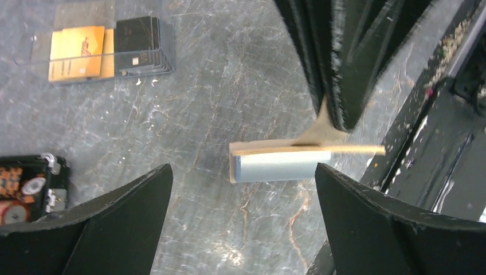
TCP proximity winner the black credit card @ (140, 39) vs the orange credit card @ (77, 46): The black credit card.
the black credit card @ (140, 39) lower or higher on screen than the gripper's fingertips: Higher.
